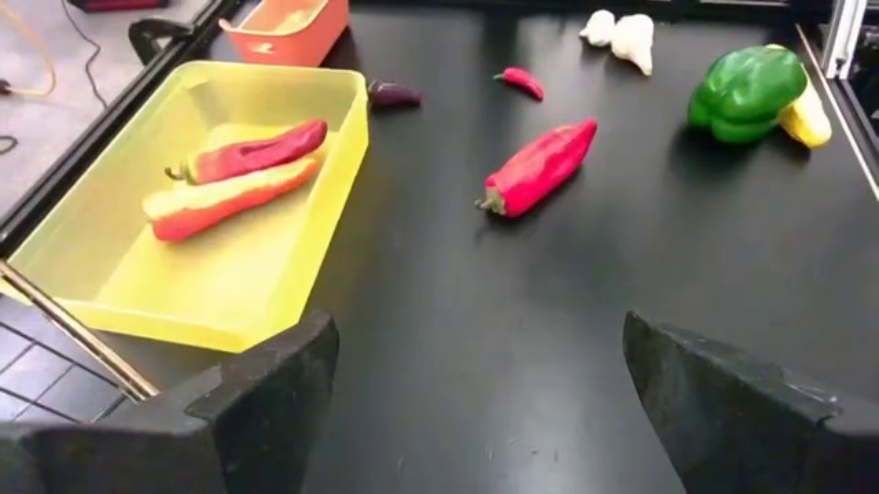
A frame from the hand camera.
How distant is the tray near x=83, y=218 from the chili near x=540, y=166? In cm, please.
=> approximately 35.6 centimetres
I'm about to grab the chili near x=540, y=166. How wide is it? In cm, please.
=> approximately 4.5 centimetres
